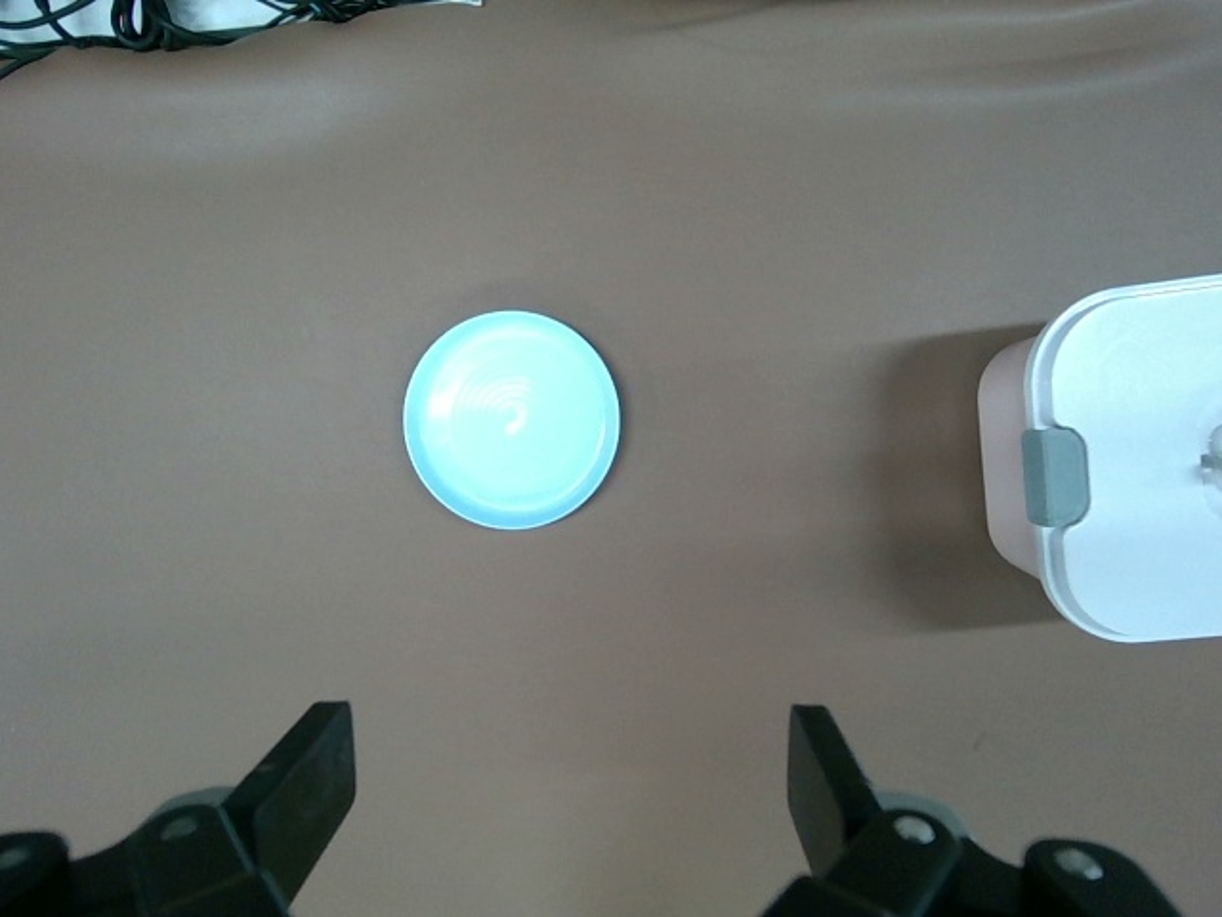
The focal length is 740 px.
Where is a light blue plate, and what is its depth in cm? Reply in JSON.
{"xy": [510, 405], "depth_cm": 64.0}
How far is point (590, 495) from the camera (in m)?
0.646
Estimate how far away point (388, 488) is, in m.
0.654
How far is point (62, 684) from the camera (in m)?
0.673
